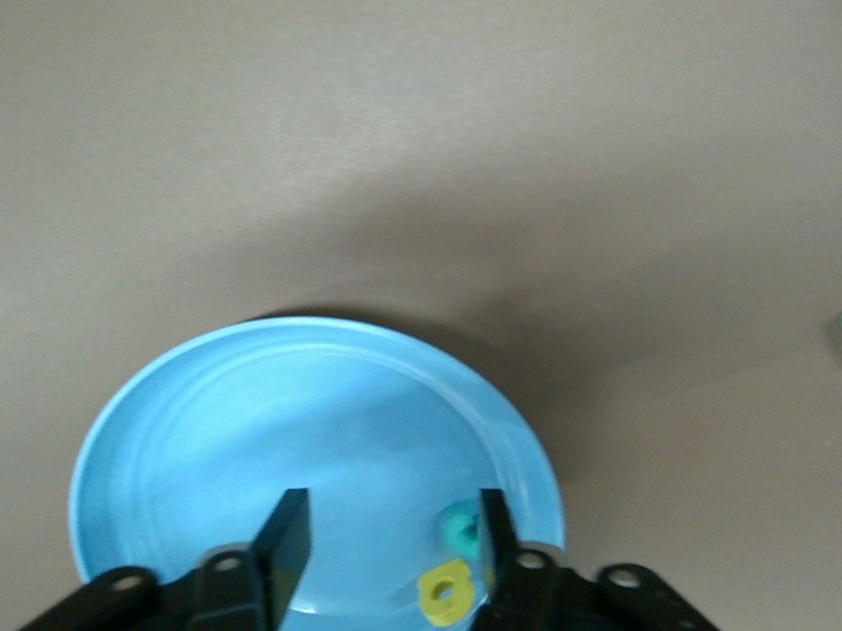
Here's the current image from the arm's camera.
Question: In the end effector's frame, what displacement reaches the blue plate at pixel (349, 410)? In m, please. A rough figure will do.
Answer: 0.02 metres to the left, 0.02 metres up and 0.05 metres forward

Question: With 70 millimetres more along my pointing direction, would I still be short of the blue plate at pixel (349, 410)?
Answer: no

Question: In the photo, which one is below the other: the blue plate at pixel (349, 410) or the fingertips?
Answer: the fingertips

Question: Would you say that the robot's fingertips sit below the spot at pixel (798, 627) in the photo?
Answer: no

